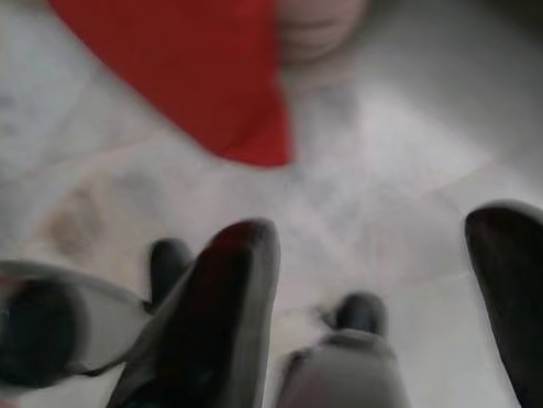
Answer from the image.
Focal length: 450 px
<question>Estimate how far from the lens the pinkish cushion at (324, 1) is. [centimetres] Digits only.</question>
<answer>46.0</answer>
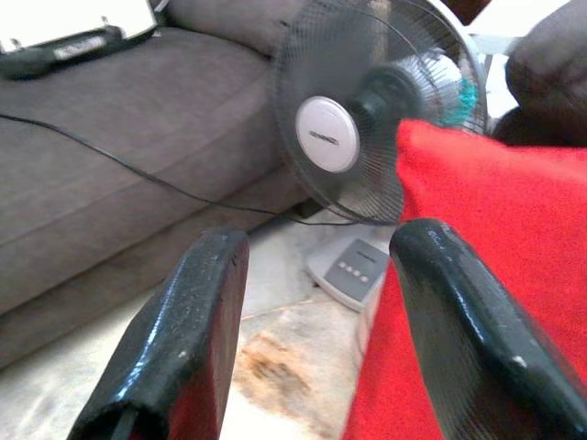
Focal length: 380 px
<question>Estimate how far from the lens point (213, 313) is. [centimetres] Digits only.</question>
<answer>6.3</answer>
